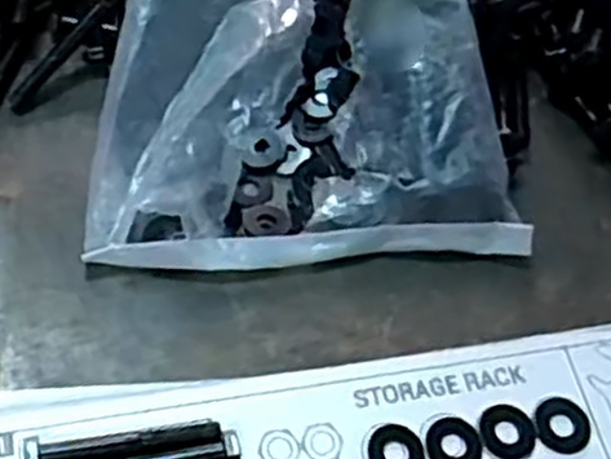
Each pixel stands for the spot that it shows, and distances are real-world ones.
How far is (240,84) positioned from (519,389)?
0.20m

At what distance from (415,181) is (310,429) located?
5.63 inches

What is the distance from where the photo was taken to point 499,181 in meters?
0.47

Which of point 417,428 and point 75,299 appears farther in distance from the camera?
point 75,299

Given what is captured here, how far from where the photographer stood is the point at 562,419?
1.332ft

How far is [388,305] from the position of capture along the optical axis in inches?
18.01

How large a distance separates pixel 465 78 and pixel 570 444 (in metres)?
0.19

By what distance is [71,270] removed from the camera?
44.4 centimetres

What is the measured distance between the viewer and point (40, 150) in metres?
0.48

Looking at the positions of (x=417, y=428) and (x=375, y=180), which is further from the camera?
(x=375, y=180)

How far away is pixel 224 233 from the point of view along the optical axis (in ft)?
1.51

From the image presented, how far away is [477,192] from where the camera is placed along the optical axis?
1.537 ft

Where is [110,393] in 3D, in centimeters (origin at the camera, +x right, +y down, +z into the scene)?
(-8.6, 7.2, 39.7)

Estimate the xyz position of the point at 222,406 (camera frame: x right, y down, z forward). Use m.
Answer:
(-0.036, 0.076, 0.392)

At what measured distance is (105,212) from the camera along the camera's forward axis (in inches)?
17.58

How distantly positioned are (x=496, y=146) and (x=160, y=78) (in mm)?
179

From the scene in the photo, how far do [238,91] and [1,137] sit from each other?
0.439 ft

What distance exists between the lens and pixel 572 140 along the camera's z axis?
0.53m

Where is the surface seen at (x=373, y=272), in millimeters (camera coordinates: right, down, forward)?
(34, 22, 470)

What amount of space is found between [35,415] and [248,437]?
91 millimetres

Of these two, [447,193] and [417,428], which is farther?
[447,193]
